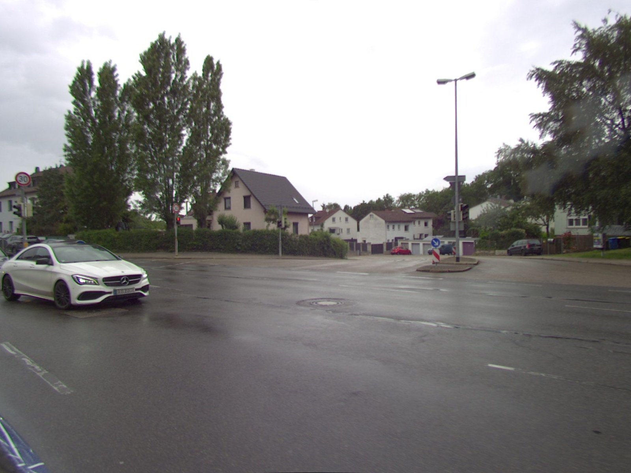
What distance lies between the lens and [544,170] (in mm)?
28255

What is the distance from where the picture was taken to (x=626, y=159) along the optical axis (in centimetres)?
2442

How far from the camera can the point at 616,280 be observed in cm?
1312

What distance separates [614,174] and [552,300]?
68.0 feet

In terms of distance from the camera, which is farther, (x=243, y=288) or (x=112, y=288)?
(x=243, y=288)

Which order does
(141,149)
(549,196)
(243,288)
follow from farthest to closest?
(141,149) > (549,196) > (243,288)

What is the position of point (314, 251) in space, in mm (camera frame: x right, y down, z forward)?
(-109, 1298, 35652)

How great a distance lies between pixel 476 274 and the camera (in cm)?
1567

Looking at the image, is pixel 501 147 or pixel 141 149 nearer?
pixel 501 147

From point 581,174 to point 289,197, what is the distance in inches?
1151

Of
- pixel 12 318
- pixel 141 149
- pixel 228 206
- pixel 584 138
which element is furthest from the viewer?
pixel 228 206

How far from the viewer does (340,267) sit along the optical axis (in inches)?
772

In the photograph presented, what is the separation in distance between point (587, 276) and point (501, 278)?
12.3 feet

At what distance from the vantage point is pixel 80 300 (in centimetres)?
821

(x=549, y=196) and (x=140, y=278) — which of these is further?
(x=549, y=196)

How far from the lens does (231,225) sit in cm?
3213

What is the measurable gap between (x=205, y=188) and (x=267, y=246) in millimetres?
6658

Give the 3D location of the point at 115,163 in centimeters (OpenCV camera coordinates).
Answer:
(-1677, -594, 3293)

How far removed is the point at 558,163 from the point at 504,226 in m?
20.5

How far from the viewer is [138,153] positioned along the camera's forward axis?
1200 inches

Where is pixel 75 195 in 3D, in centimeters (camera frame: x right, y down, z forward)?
(-1963, -326, 3223)

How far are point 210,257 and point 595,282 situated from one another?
2253cm

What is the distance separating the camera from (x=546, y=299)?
9.17m
